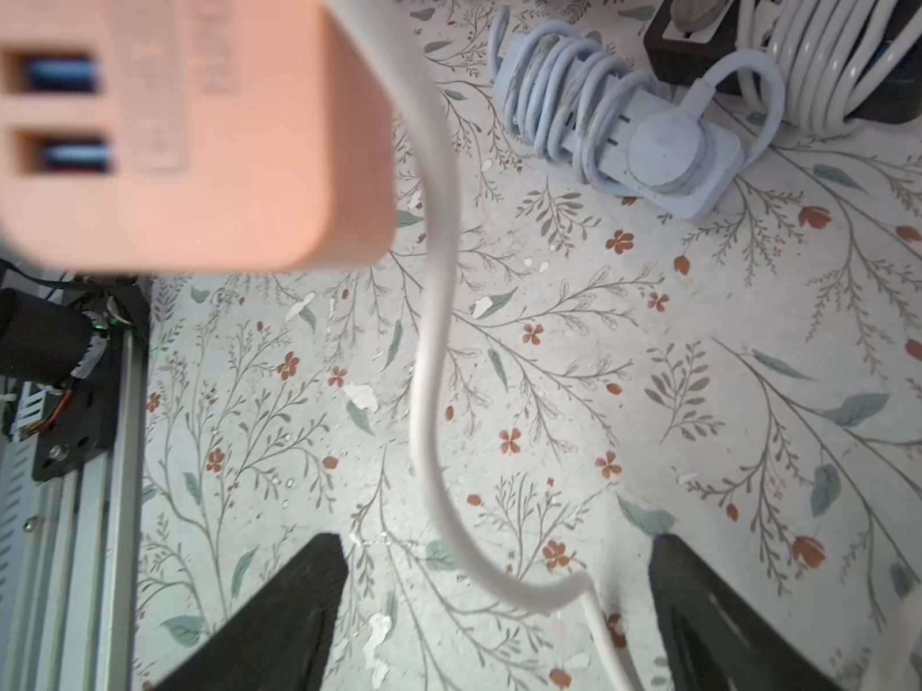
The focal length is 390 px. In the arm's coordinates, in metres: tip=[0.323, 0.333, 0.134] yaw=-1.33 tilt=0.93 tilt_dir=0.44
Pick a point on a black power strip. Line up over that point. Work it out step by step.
Black power strip: pixel (683, 61)
Where the gripper would land: (557, 547)
Gap right in the image: about 0.105 m
Gap up in the image: about 0.272 m
Image right, in the arm's axes = (cos(yaw), sin(yaw)) = (cos(-1.33), sin(-1.33)) = (0.238, -0.971)
Image up, in the arm's axes = (-sin(yaw), cos(yaw)) = (0.971, 0.238)
Move = gap right * image right + gap up * image up = 0.105 * (0.238, -0.971) + 0.272 * (0.971, 0.238) = (0.289, -0.037) m
Goal = tip + move = (0.323, 0.333) + (0.289, -0.037) = (0.612, 0.296) m
Length of the move = sqrt(0.289^2 + (-0.037)^2) = 0.291 m
Already lined up (within 0.02 m)? 0.291 >= 0.02, so no
